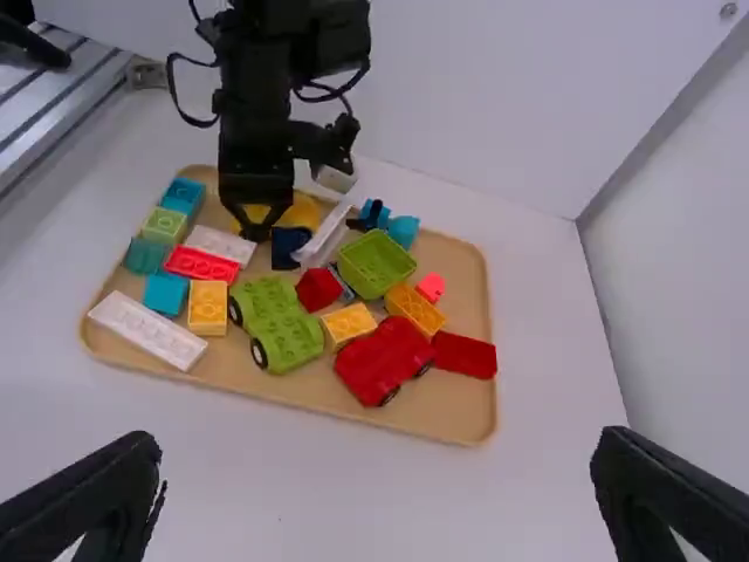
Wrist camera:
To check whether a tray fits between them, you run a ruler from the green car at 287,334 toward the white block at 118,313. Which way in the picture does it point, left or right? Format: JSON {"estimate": "left"}
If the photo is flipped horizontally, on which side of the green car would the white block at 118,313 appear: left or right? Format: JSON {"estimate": "right"}
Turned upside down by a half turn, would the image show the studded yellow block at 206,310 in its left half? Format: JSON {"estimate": "no"}
